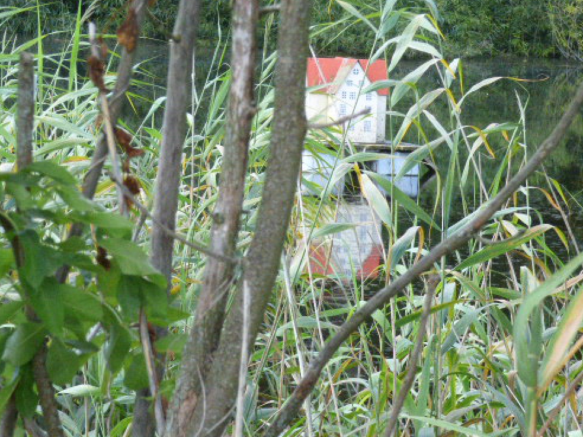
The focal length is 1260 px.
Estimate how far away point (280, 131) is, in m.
2.610
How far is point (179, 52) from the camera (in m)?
2.810
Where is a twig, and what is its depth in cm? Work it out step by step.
Position in the image: (107, 121)
Edge pixels: (90, 22), (122, 214)
Span in pixels = √((122 - 90)² + (214 - 22)²) = 195 px
Real span ≈ 41.5 cm
Depth = focal length · real span / span in pixels = 1260 · 41.5 / 195 = 268.2 cm
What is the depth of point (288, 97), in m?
2.602
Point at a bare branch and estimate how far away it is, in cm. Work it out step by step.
Position in the image: (173, 233)
Edge pixels: (115, 184), (237, 263)
Span in pixels = √((237 - 115)² + (263 - 184)²) = 145 px
Real span ≈ 30.3 cm
Depth = focal length · real span / span in pixels = 1260 · 30.3 / 145 = 263.3 cm
